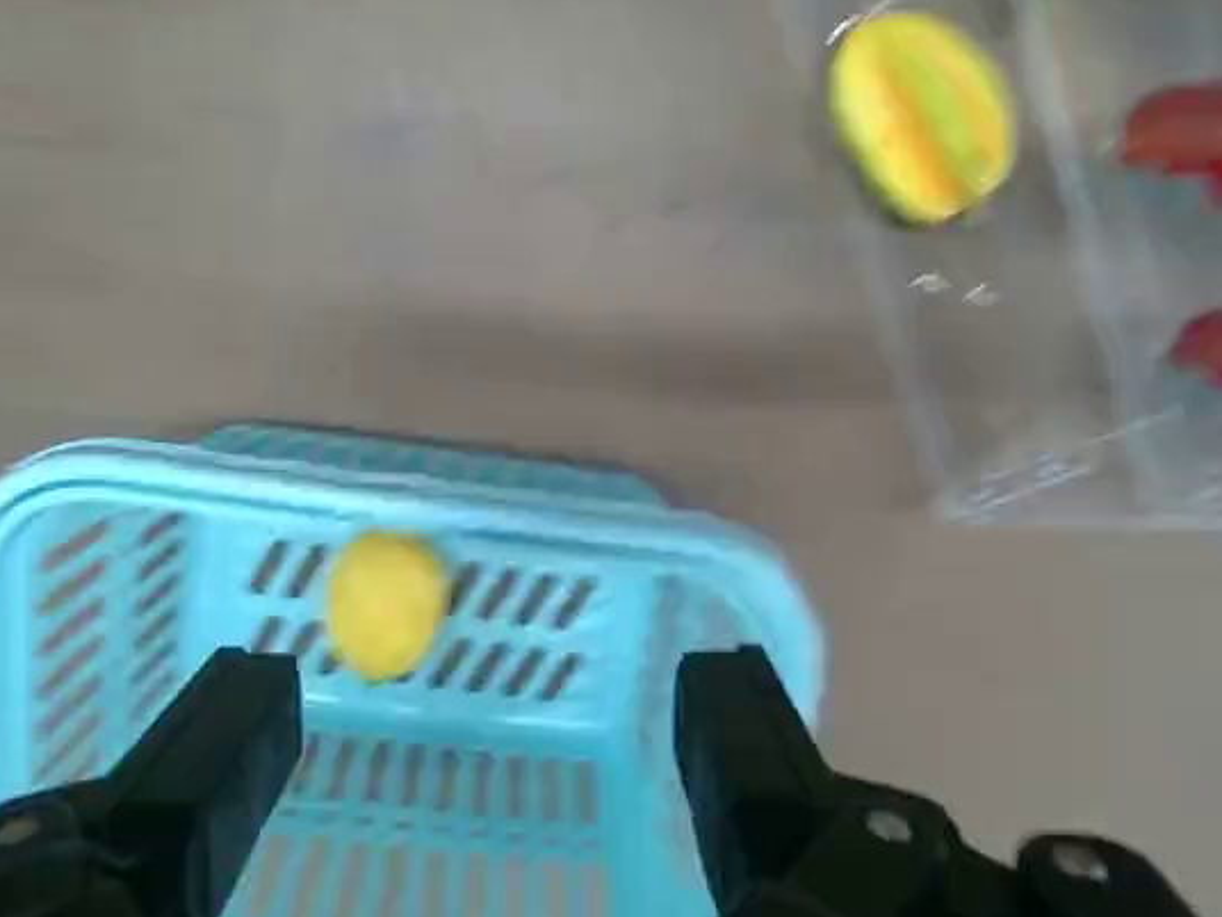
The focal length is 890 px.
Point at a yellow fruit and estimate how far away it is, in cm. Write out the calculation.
Pixel: (388, 582)
Edge pixels: (327, 598), (444, 615)
Apparent size = sqrt((444 - 327)^2 + (615 - 598)^2) = 118 px
True size ≈ 6.1 cm
Distance = focal length * true size / apparent size = 890 * 6.1 / 118 = 46.0 cm
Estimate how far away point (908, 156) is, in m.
0.413
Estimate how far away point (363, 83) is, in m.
0.450
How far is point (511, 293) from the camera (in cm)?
47.4
